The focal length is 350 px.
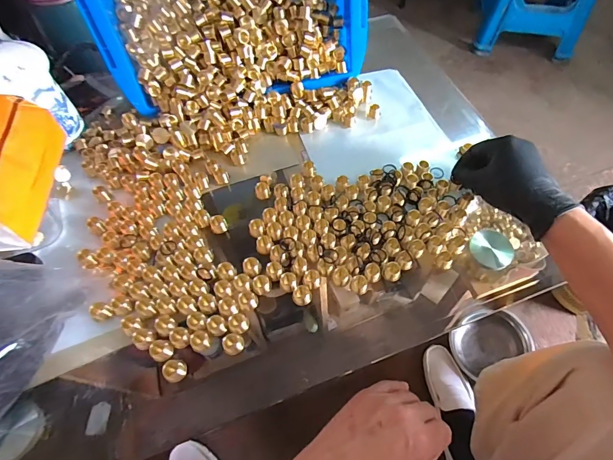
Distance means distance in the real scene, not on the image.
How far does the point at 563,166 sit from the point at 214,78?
44.65 inches

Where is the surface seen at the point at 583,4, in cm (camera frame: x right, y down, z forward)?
(98.2, -80.0, 117.4)

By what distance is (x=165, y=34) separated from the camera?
1.697 feet

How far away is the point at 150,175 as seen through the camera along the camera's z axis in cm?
49.1

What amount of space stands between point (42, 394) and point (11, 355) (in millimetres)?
543

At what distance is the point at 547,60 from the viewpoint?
135.0 cm

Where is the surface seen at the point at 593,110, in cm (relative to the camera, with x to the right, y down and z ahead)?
(103.8, -43.0, 119.5)

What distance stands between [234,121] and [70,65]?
117.0 centimetres

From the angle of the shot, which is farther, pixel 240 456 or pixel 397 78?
pixel 240 456

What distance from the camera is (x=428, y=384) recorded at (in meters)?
0.76

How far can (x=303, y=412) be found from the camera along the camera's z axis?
2.380 ft

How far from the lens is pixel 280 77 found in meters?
0.55

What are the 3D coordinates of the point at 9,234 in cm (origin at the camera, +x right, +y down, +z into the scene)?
(-28.7, 0.4, 36.7)

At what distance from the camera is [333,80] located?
555 mm

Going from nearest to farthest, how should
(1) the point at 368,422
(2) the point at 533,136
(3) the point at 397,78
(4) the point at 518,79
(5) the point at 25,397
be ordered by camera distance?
(1) the point at 368,422 < (5) the point at 25,397 < (3) the point at 397,78 < (2) the point at 533,136 < (4) the point at 518,79

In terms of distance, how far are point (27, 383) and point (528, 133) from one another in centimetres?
140.0

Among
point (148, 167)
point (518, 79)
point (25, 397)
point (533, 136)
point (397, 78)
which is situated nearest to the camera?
point (25, 397)

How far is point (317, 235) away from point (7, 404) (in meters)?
0.34

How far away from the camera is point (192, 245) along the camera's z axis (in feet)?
1.43

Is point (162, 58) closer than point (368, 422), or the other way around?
point (368, 422)

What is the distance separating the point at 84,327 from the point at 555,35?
5.587ft

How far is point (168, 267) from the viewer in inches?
16.68

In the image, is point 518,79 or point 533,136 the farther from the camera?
point 518,79
